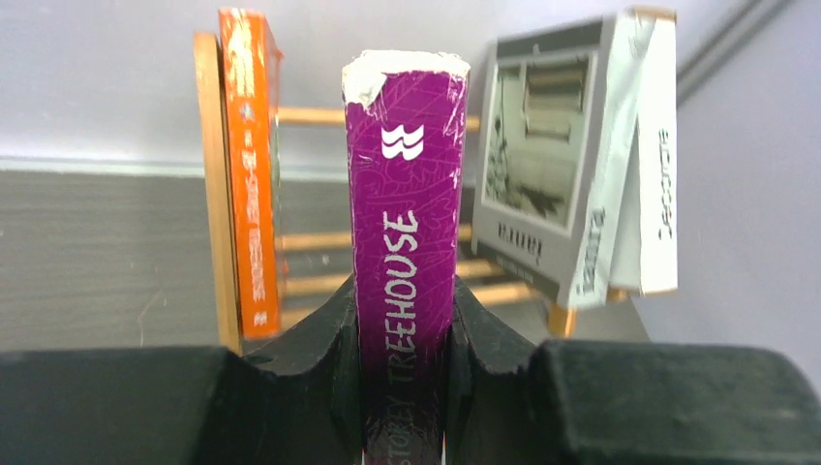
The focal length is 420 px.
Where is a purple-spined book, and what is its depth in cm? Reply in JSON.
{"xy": [403, 86], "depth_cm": 7.7}
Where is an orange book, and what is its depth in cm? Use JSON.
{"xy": [252, 67], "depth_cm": 23.5}
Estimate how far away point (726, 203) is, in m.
0.459
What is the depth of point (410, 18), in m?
0.376
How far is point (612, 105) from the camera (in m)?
0.302
